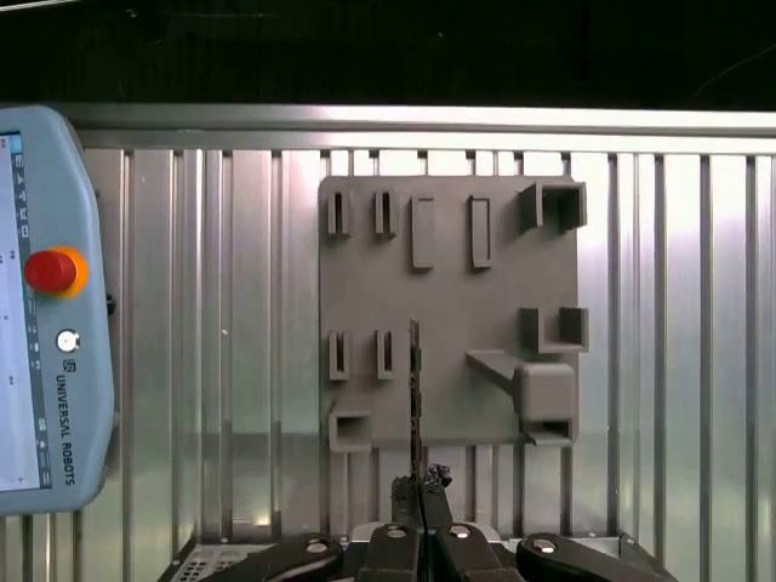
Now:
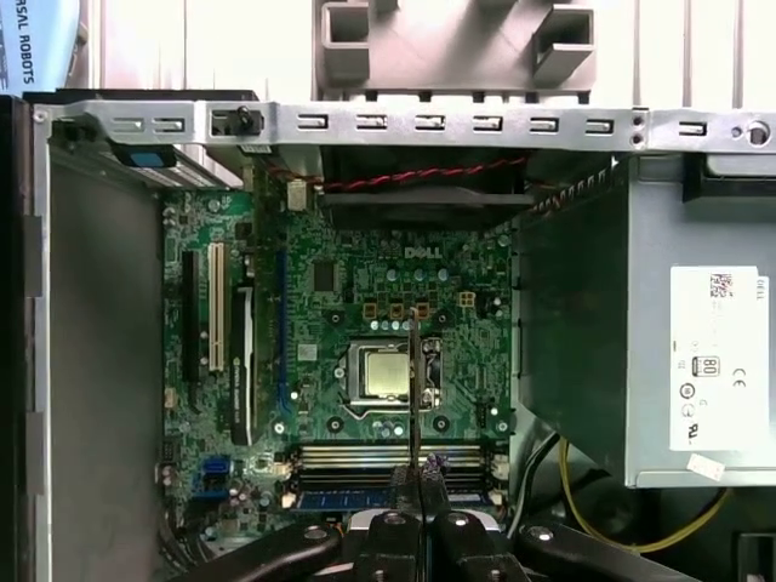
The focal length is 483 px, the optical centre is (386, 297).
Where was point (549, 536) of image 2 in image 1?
on the gripper
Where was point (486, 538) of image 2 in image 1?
on the gripper
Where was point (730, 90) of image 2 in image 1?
[696, 433]
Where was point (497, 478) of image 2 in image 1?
out of view
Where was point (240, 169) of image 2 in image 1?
out of view
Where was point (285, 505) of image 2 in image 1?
out of view
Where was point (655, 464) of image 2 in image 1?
out of view
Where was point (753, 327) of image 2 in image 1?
out of view
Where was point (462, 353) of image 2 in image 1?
out of view
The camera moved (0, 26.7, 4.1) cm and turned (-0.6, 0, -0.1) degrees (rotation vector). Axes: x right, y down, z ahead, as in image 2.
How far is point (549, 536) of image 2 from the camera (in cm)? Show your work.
Match in image 1: it moves with the camera, so can't triangulate
Depth ≈ 10.6 cm
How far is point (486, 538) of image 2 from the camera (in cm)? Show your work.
Match in image 1: it moves with the camera, so can't triangulate
Depth ≈ 10.6 cm
